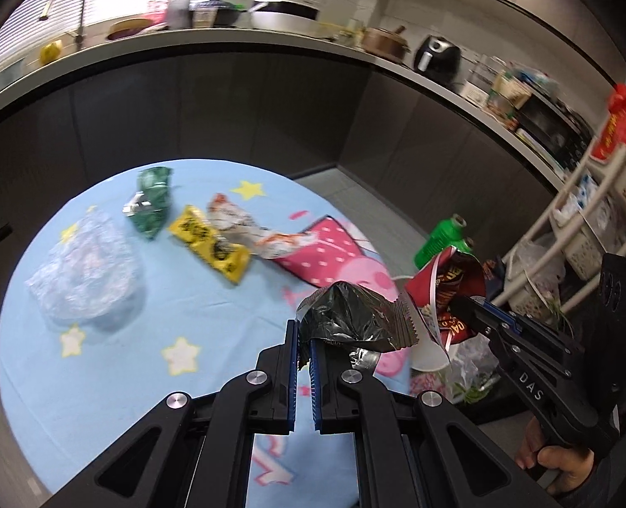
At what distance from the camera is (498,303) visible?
718mm

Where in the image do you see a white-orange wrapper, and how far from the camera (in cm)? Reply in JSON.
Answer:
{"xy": [251, 233], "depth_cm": 27.5}

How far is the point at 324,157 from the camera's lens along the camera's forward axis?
1.470 m

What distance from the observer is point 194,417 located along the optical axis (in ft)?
0.193

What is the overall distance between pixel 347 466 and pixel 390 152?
56.48 inches

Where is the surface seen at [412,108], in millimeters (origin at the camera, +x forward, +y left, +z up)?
(1096, -515, 755)

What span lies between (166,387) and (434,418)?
0.226 metres

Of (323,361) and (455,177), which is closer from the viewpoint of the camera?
(323,361)

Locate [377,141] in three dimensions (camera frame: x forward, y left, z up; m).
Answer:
(1.339, -0.375, 0.647)

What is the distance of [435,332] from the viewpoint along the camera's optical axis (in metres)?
0.137

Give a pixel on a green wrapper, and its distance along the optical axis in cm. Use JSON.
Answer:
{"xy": [151, 204], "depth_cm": 27.0}

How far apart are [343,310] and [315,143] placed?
1361mm

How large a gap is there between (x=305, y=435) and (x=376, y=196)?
1.488 meters

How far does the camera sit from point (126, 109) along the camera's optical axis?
0.504 metres

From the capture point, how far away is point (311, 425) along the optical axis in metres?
0.197

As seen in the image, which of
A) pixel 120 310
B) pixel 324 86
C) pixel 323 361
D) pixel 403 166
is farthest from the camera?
pixel 403 166

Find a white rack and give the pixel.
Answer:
(580, 221)

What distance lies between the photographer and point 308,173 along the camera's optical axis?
147.7cm

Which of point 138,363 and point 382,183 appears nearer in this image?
point 138,363

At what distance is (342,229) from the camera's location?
1.228 feet

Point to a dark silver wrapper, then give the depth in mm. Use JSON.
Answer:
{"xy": [351, 316], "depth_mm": 102}

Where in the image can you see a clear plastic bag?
(85,271)

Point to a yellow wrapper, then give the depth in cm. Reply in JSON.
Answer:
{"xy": [210, 246], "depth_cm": 26.6}
